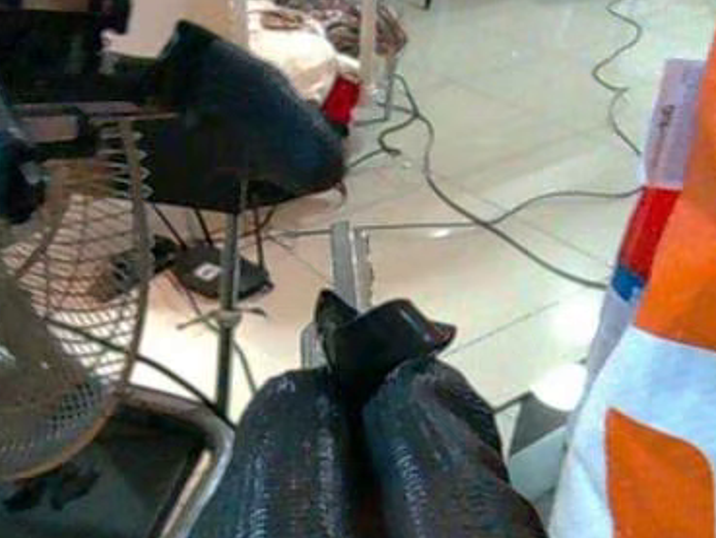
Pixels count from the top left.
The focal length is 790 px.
[request] Is the distance from the camera to pixel (412, 521) greater than the distance to pixel (80, 115)?
[reply] no
[request] Is the distance from the camera to pixel (28, 59) greater than the distance to pixel (703, 206)?
[reply] no
[request] Is the distance from the camera to pixel (709, 162) greater than the distance to pixel (177, 55)?
[reply] yes
[request] Distance of pixel (8, 210) from the lens (inches)?
[reply] 6 inches.
[request] How far are pixel (8, 210) and pixel (703, 206) from each other (inches)?
[reply] Roughly 8 inches.
[request] Pixel (80, 115) and pixel (412, 521): distance (inches)?
[reply] approx 7 inches
